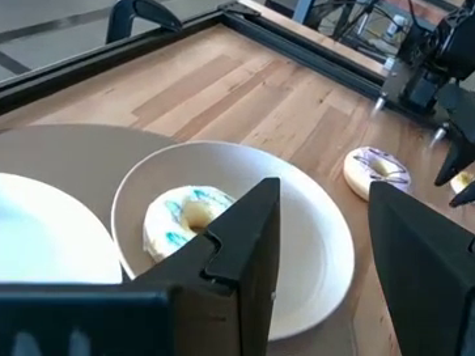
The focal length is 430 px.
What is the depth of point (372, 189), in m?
0.104
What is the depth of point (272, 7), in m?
2.445
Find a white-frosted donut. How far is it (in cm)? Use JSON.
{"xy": [189, 207], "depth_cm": 33.2}
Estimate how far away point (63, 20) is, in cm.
248.6
